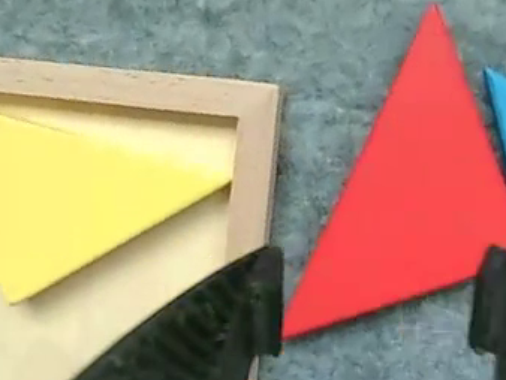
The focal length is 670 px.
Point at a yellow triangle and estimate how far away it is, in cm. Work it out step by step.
Position in the image: (47, 198)
Endpoints: (14, 301), (61, 131)
Size in pixels = sqrt((61 - 14)^2 + (301 - 131)^2) = 176 px
Actual size ≈ 4.7 cm
Distance from the camera = focal length * actual size / size in pixels = 670 * 4.7 / 176 = 17.9 cm
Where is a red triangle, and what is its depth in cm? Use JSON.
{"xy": [419, 213], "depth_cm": 16.7}
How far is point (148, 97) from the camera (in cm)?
17.4
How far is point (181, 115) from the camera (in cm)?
17.6
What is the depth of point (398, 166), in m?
0.168
